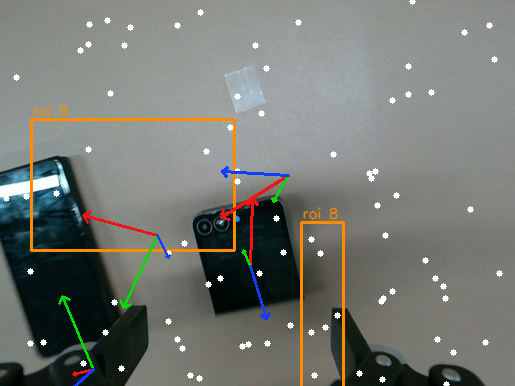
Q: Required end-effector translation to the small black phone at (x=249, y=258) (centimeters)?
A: 0.3 right, 1.0 up and 7.1 forward
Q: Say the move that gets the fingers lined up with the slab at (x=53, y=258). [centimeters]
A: 15.5 left and 0.6 up
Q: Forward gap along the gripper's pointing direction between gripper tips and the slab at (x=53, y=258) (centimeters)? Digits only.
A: 8.3
